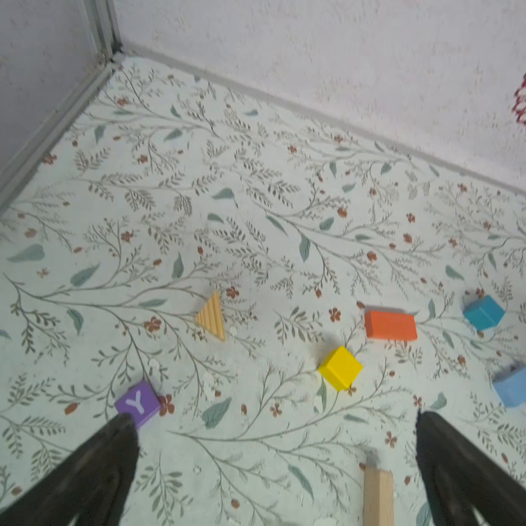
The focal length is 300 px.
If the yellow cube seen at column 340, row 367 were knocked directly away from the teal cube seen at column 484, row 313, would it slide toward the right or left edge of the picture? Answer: left
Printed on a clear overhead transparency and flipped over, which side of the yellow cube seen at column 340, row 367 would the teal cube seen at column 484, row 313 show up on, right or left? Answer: left
